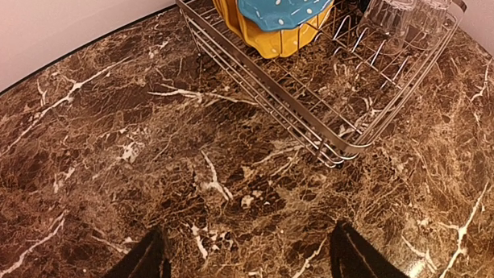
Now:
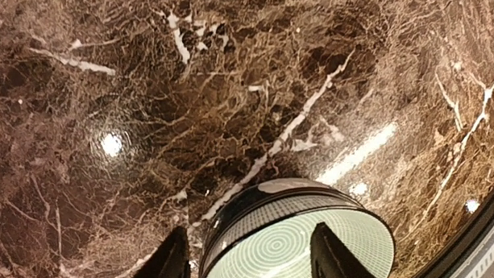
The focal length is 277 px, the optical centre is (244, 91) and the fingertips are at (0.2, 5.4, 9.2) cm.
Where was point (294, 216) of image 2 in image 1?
out of view
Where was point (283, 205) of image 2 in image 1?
out of view
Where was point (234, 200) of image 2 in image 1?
out of view
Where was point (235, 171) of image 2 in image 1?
out of view
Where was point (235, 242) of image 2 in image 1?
out of view
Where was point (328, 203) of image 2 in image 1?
out of view
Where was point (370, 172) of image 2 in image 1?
out of view
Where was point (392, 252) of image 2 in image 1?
out of view
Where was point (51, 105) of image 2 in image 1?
[109, 277]
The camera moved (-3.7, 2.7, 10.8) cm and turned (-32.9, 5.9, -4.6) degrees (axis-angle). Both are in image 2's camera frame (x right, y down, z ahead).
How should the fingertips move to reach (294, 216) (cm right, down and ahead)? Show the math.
Match in image 1: out of view, so can't triangulate
Estimated depth ≈ 11.7 cm
Right of the camera ≈ 2.3 cm
Down from the camera ≈ 5.7 cm
From the fingertips = (right, down, depth) − fingertips = (2.3, 5.7, 11.7) − (0.2, 5.4, 9.2) = (2.1, 0.3, 2.5) cm
Between the fingers? no
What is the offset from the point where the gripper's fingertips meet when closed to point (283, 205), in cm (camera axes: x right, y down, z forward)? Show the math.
Match in image 1: out of view, so can't triangulate
Estimated depth ≈ 12.6 cm
Right of the camera ≈ 1.9 cm
Down from the camera ≈ 5.6 cm
From the fingertips = (right, down, depth) − fingertips = (1.9, 5.6, 12.6) − (0.2, 5.4, 9.2) = (1.7, 0.2, 3.4) cm
Between the fingers? no
